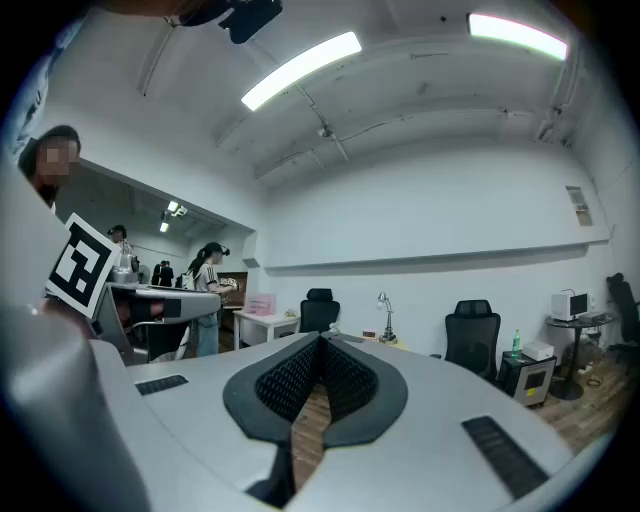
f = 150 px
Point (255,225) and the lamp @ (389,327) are 240.5 cm apart.
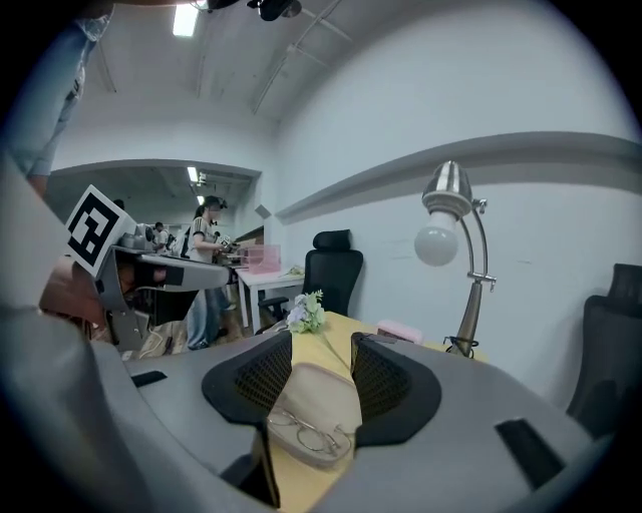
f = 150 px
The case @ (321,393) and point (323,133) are 153.1 cm apart.
